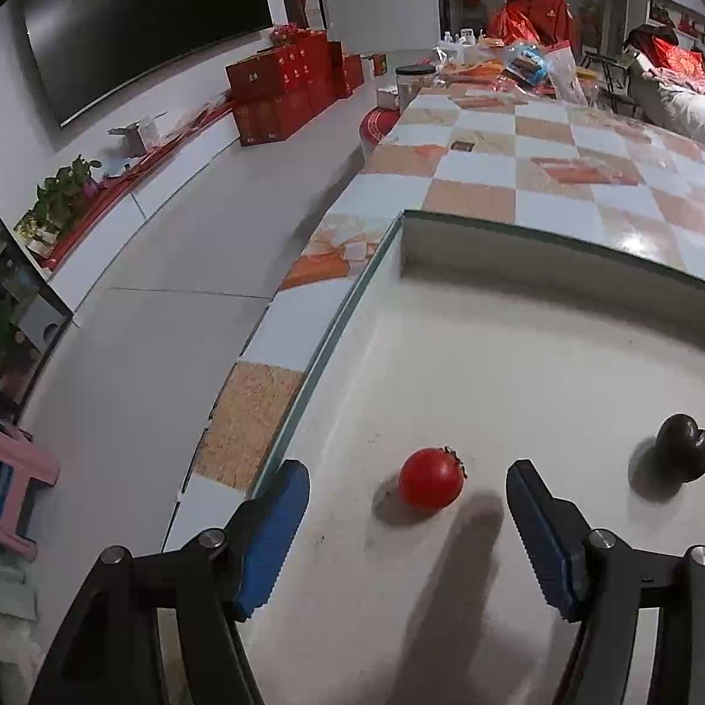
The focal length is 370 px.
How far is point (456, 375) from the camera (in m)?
0.160
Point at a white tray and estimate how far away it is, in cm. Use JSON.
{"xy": [500, 344], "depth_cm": 16.8}
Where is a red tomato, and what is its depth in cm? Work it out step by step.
Location: (431, 478)
Edge pixels: (398, 478), (464, 478)
Span in the image = 464 − 398 = 66 px
Actual span ≈ 2.2 cm
Depth = focal length × actual span / span in the image = 370 × 2.2 / 66 = 12.3 cm
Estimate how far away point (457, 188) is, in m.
0.251
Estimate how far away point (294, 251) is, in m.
1.114
